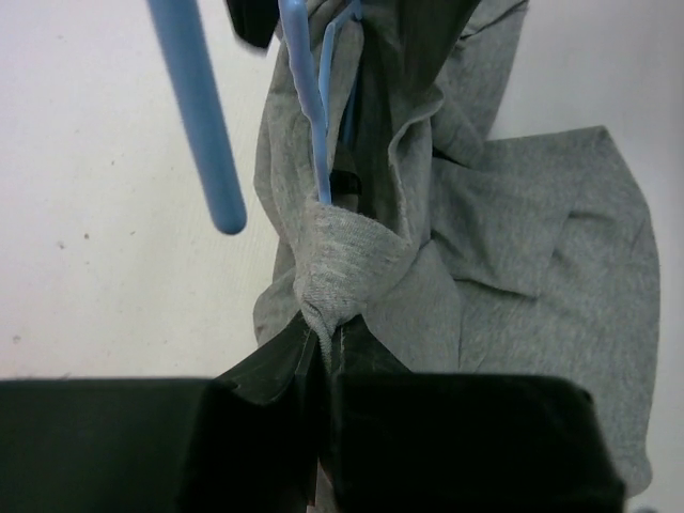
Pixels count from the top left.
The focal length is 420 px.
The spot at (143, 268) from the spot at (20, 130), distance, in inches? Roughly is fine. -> 8 in
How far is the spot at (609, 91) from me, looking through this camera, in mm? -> 295 mm
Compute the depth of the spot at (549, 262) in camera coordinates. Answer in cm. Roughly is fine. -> 28 cm
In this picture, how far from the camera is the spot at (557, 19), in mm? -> 313 mm
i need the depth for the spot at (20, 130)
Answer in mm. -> 404 mm
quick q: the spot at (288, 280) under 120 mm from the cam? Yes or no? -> No
